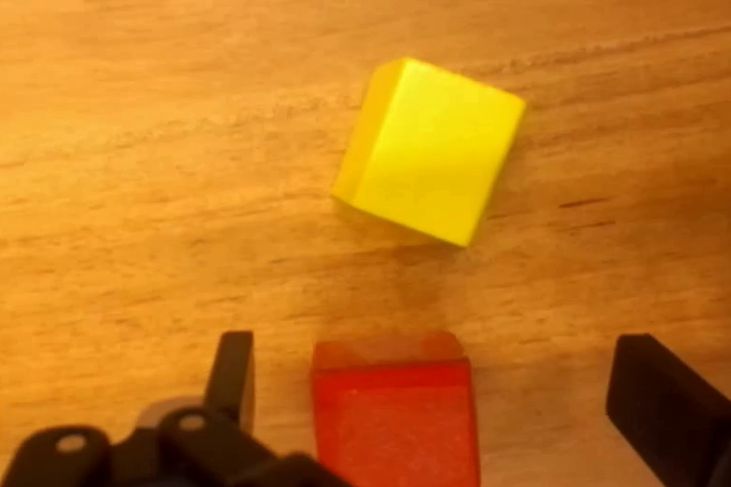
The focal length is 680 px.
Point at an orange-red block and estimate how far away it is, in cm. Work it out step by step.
Location: (393, 384)
Edge pixels: (316, 429), (474, 416)
Apparent size = sqrt((474 - 316)**2 + (429 - 416)**2) = 159 px
Actual size ~ 3.6 cm
Depth = focal length * actual size / apparent size = 680 * 3.6 / 159 = 15.4 cm
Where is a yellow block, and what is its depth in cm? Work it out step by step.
Location: (437, 121)
Edge pixels: (400, 223), (455, 74)
Apparent size = sqrt((455 - 400)**2 + (223 - 74)**2) = 159 px
Actual size ~ 3.3 cm
Depth = focal length * actual size / apparent size = 680 * 3.3 / 159 = 14.1 cm
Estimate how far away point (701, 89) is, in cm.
16.9
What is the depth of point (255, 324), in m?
0.185
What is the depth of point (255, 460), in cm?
10.1
